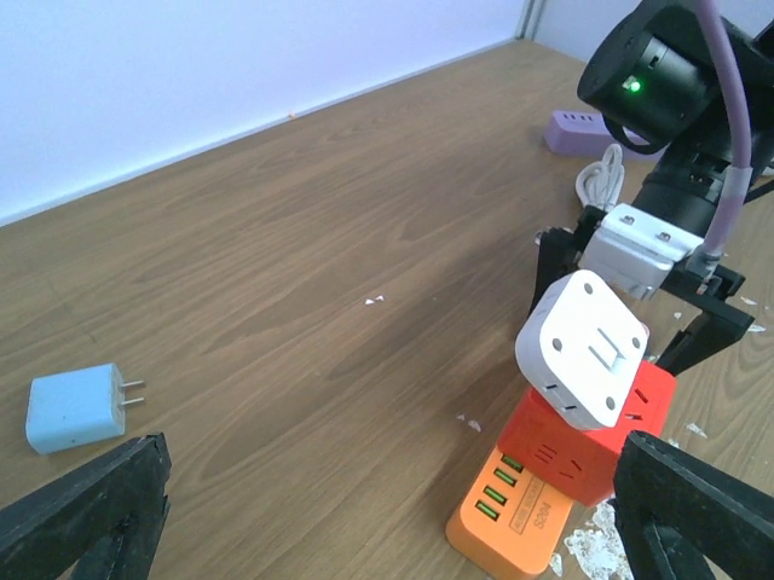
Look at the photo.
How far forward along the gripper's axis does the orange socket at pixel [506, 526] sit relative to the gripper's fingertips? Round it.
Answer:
approximately 9 centimeters
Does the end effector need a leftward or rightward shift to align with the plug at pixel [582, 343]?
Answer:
right
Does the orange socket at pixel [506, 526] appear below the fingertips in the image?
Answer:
yes
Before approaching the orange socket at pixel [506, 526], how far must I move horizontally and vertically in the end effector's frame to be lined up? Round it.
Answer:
right 6 centimeters; down 14 centimeters
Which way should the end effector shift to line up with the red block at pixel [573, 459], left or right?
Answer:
right
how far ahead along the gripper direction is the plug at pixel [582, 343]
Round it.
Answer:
approximately 11 centimeters
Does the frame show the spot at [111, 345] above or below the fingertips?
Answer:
above
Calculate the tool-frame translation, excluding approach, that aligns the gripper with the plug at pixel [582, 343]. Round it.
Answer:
right 9 centimeters; down 4 centimeters
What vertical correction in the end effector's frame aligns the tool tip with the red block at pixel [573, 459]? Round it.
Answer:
down 10 centimeters
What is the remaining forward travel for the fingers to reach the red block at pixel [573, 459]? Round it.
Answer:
approximately 10 centimeters
